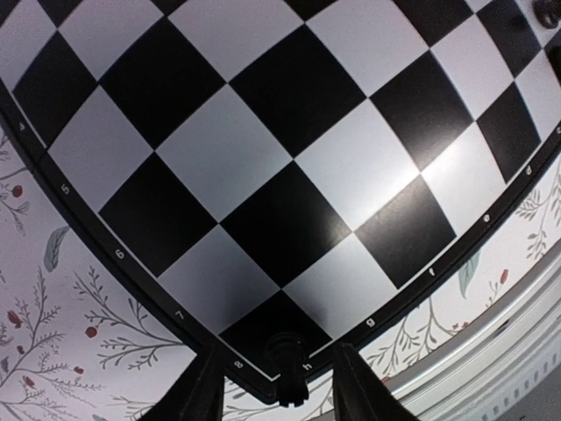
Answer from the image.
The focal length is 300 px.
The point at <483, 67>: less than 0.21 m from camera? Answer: Yes
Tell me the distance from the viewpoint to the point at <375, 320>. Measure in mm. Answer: 107 mm or so.
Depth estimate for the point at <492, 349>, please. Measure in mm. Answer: Estimated at 138 mm.
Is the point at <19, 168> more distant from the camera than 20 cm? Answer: No
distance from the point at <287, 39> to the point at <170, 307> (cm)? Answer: Approximately 10.1 cm.
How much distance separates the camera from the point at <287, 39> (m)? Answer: Looks like 0.083 m.
